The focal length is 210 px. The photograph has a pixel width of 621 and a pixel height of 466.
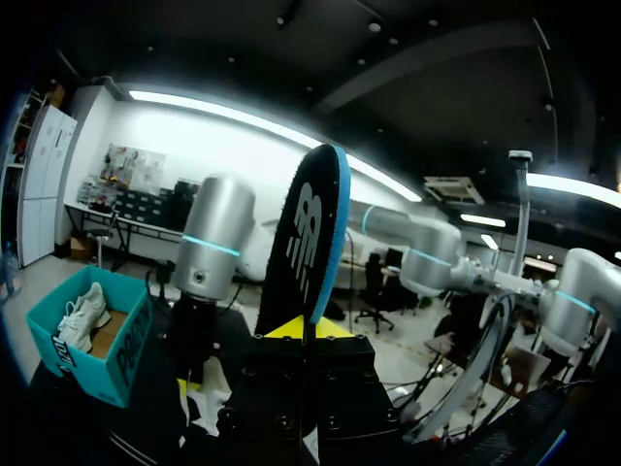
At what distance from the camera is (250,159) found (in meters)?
2.857

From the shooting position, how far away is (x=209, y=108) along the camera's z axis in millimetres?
2121

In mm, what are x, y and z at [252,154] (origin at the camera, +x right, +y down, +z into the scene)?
(-893, -1274, 2860)

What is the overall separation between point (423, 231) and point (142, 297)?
2.506 ft

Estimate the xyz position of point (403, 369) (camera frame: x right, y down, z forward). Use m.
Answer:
(1.011, 1.442, 1.755)

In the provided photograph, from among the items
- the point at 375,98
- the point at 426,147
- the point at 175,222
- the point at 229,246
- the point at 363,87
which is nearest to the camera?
the point at 229,246

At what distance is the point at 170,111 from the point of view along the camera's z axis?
213.9 centimetres

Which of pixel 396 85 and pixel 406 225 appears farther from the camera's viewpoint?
pixel 396 85

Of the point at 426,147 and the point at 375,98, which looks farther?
the point at 426,147

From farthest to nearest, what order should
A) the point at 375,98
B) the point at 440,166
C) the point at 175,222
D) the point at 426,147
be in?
the point at 440,166
the point at 426,147
the point at 375,98
the point at 175,222

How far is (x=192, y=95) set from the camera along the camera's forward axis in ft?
6.106

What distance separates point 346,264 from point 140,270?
3.281 m

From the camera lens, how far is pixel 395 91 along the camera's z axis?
2.088 metres

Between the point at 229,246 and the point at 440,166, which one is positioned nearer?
the point at 229,246

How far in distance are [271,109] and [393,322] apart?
12.966 feet

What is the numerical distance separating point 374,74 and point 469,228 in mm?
6314

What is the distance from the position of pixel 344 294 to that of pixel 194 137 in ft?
12.621

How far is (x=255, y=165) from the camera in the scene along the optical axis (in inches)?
114.37

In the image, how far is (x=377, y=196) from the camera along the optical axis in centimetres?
409.4

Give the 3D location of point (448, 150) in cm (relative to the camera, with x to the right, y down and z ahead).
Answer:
(250.8, -159.4, 287.7)

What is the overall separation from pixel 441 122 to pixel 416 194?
6.380 ft

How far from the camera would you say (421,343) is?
244.8 centimetres

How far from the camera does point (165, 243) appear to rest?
8.149ft
